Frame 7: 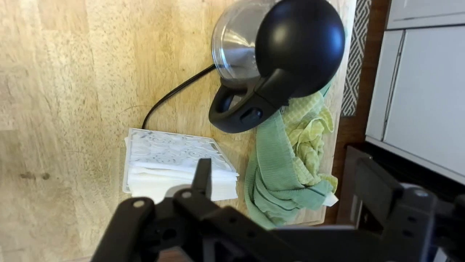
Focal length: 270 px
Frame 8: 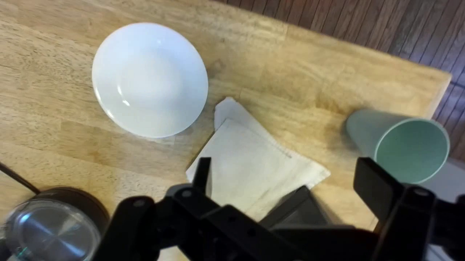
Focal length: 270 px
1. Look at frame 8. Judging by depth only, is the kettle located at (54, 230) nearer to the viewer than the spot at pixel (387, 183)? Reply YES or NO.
NO
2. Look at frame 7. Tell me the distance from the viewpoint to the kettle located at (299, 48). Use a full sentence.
From the lens, the kettle located at (299, 48) is about 0.299 m away.
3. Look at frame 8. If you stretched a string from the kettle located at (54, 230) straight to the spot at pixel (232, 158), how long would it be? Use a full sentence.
The segment joining the kettle located at (54, 230) and the spot at pixel (232, 158) has a length of 0.307 m.
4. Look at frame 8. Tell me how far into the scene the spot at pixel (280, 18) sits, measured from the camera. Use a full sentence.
The depth of the spot at pixel (280, 18) is 1.207 m.
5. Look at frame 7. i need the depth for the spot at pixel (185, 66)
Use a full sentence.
The camera is separated from the spot at pixel (185, 66) by 0.468 m.
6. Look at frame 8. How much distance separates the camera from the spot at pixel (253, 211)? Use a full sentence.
Looking through the camera, the spot at pixel (253, 211) is about 0.485 m away.
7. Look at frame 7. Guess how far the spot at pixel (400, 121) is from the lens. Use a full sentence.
The scene depth at the spot at pixel (400, 121) is 1.479 m.
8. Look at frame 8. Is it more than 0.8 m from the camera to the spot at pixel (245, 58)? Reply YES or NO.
NO
